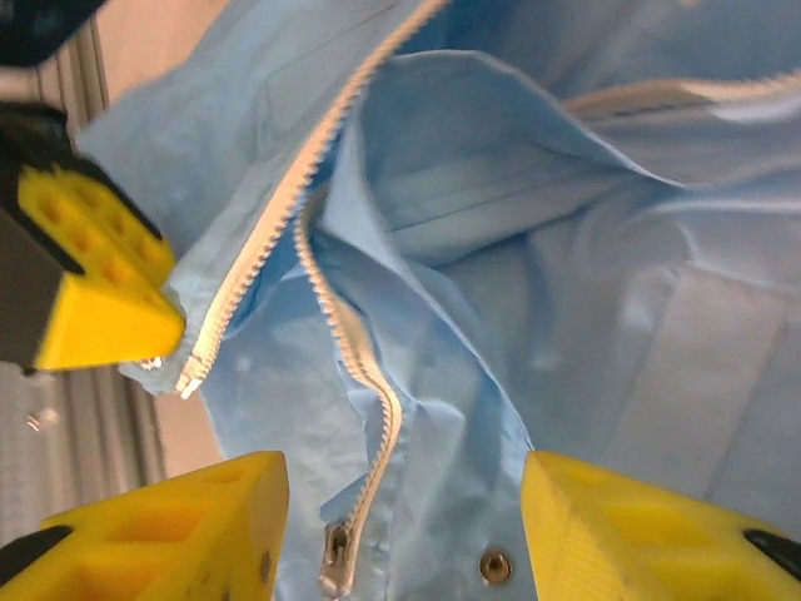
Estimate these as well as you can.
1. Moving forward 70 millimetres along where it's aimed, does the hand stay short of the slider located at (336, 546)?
No
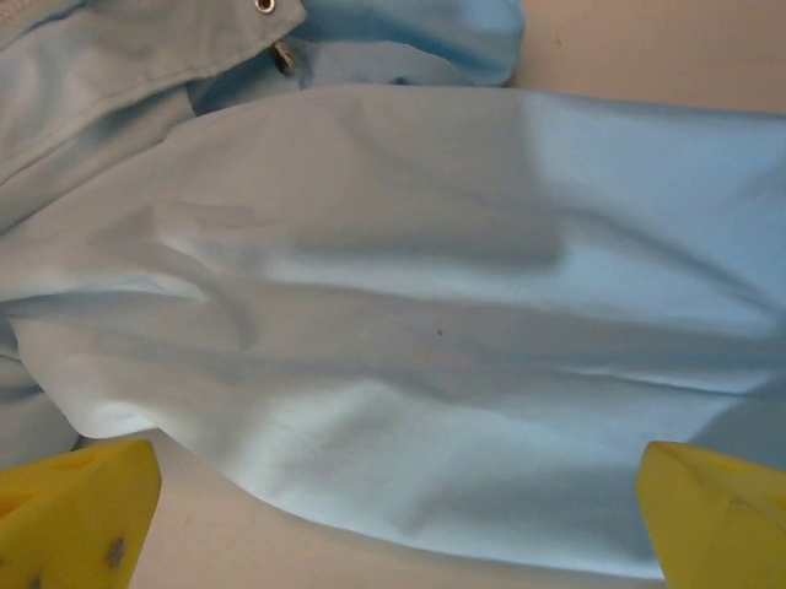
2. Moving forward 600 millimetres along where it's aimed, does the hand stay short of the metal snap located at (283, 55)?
No
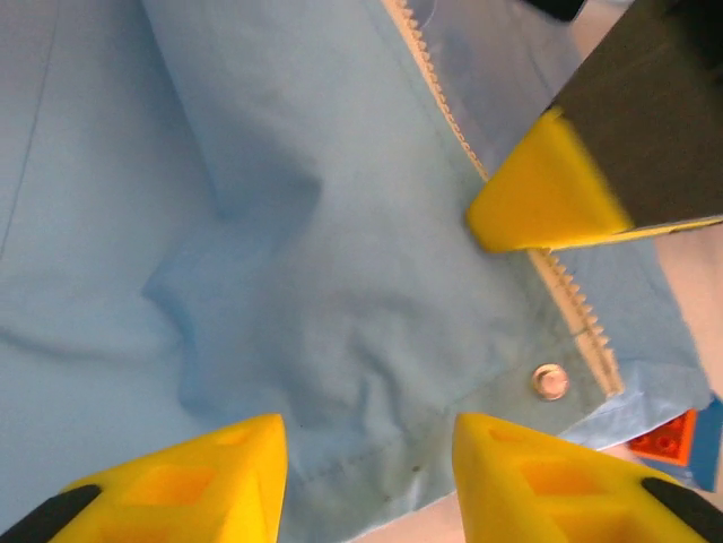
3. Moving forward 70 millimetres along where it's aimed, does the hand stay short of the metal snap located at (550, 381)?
No
